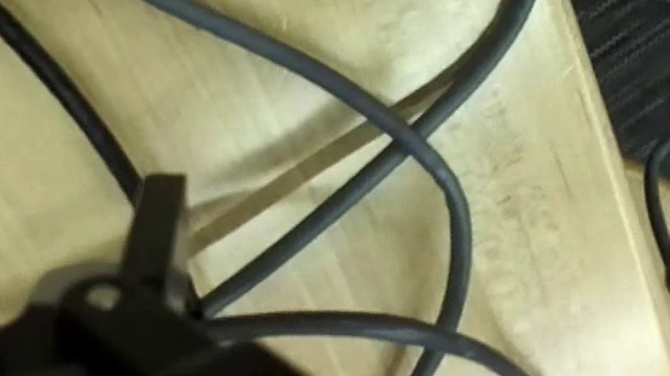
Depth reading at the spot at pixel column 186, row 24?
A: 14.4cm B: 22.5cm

B

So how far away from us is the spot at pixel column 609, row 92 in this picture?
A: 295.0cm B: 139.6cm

B

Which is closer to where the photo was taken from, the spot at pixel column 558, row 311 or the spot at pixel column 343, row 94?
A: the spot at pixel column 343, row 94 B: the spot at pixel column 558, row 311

A

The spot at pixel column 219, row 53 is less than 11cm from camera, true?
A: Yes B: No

B

